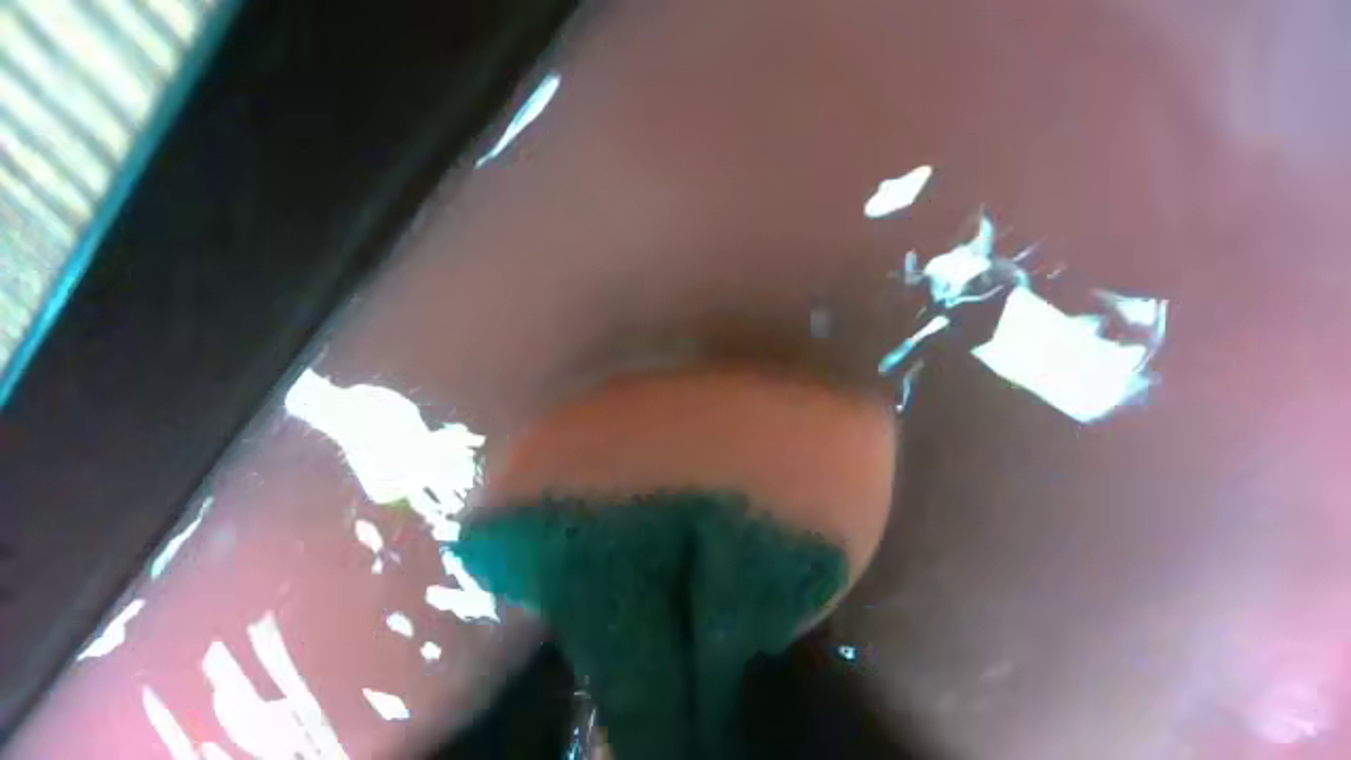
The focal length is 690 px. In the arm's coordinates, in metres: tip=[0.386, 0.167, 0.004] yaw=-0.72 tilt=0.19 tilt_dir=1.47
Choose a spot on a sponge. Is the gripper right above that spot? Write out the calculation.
Sponge: pixel (676, 526)
Spot straight below the gripper: (674, 605)
Offset right in the picture ≈ 0.002 m
Offset up in the picture ≈ 0.026 m
Picture right, in the arm's axes = (cos(yaw), sin(yaw)) = (cos(-0.72), sin(-0.72)) = (0.752, -0.659)
Picture up, in the arm's axes = (-sin(yaw), cos(yaw)) = (0.659, 0.752)
Move = offset right × picture right + offset up × picture up = 0.002 × (0.752, -0.659) + 0.026 × (0.659, 0.752) = (0.019, 0.018) m
Goal = tip + move = (0.386, 0.167) + (0.019, 0.018) = (0.405, 0.185) m
Distance to move = √(0.019² + 0.018²) = 0.026 m
Lined up (within 0.02 m)? 0.026 ≥ 0.02, so no
